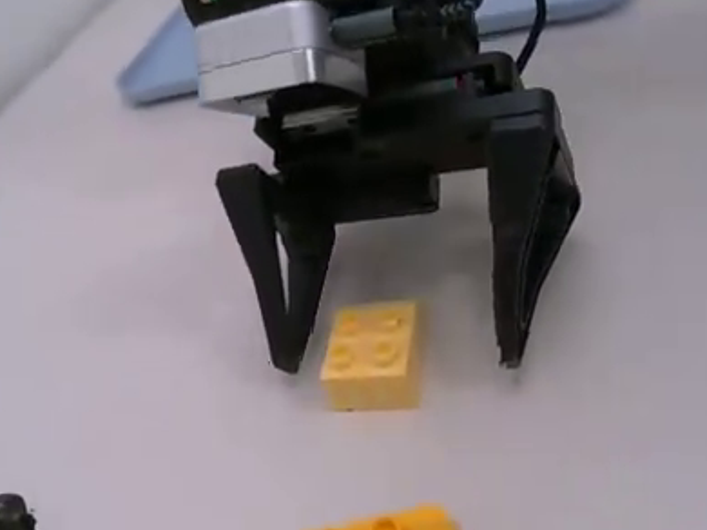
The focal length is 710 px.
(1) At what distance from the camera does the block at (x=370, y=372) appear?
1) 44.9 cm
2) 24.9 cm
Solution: 2) 24.9 cm
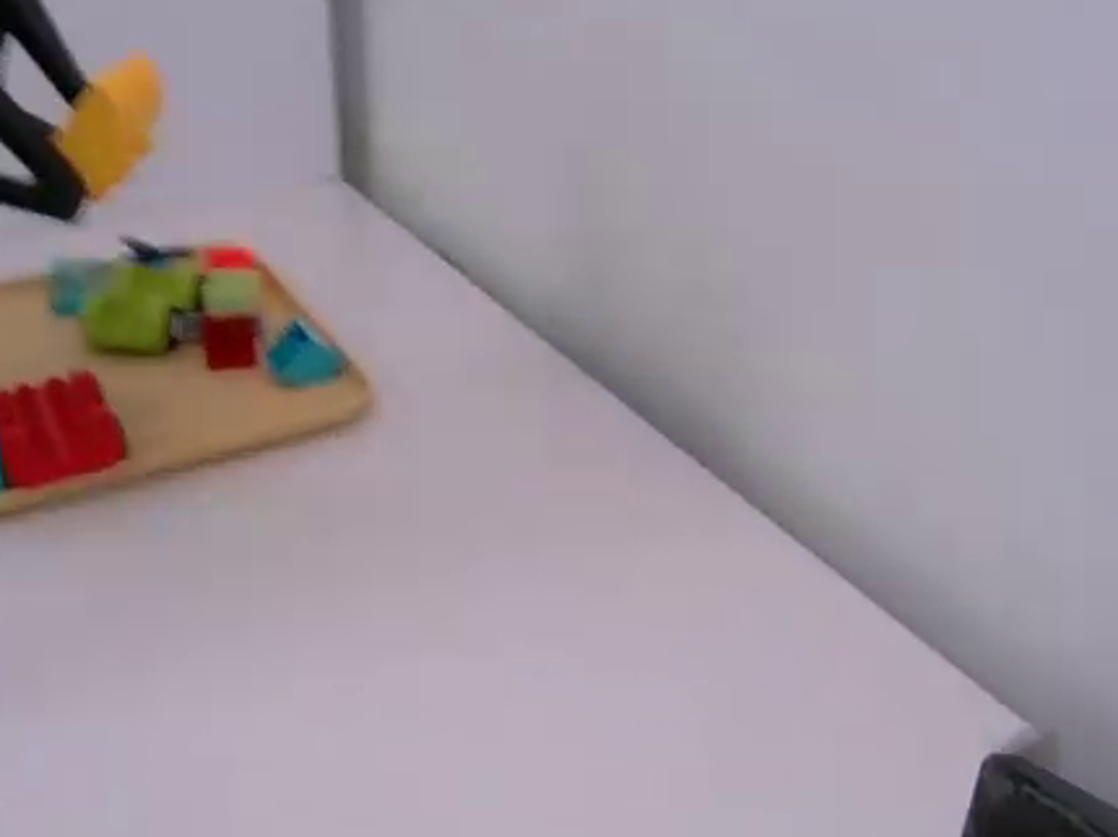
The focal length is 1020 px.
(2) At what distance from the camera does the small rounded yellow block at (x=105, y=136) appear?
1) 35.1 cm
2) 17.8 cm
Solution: 1) 35.1 cm
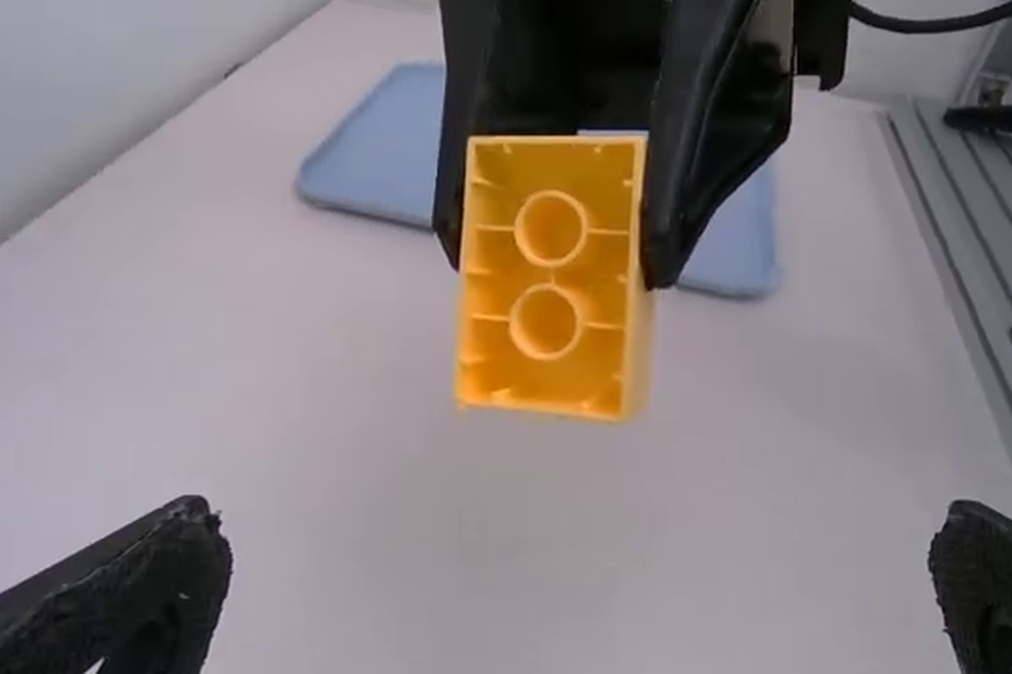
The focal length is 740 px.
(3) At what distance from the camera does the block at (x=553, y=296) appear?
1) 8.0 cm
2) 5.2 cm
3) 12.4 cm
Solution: 3) 12.4 cm
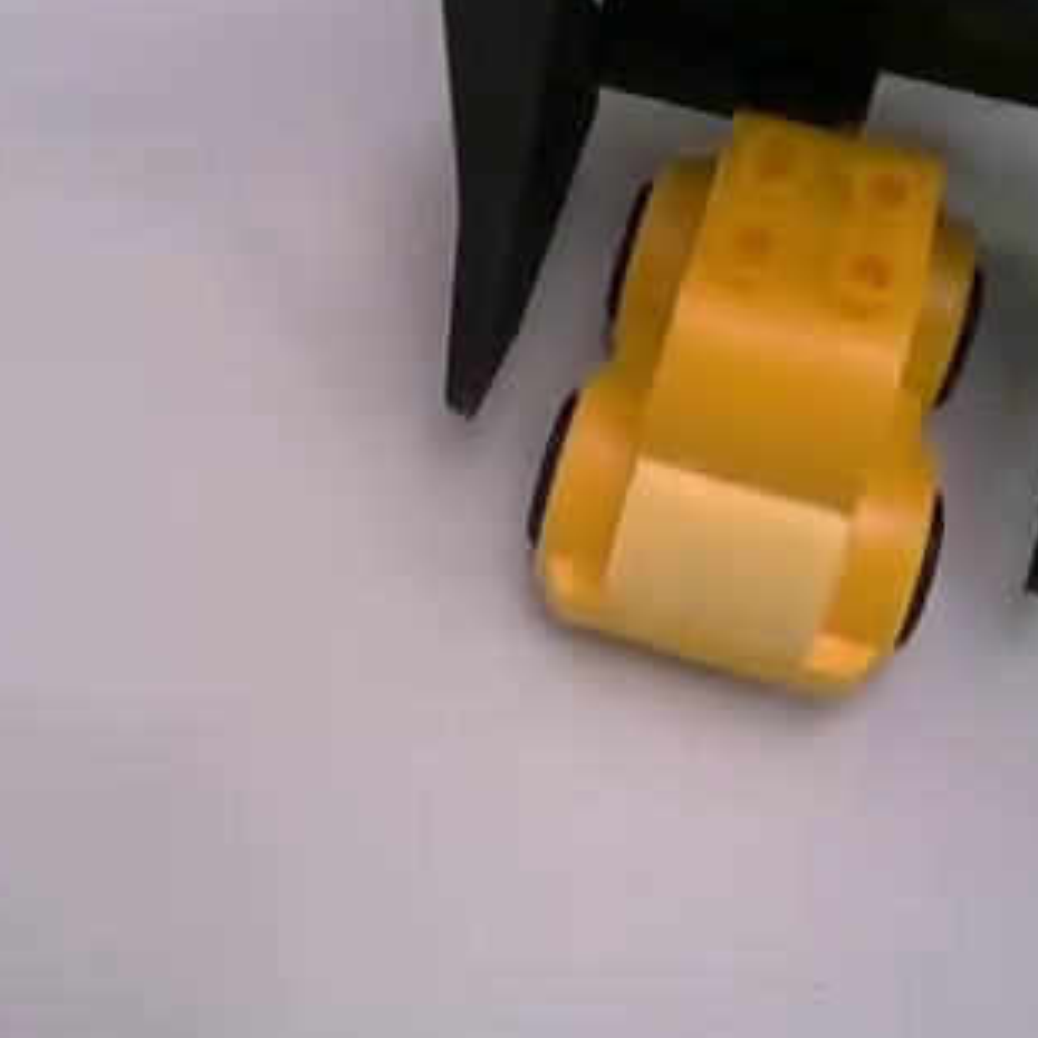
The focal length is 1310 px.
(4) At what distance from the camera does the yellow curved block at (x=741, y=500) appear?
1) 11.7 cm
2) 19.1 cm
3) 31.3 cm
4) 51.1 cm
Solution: 2) 19.1 cm
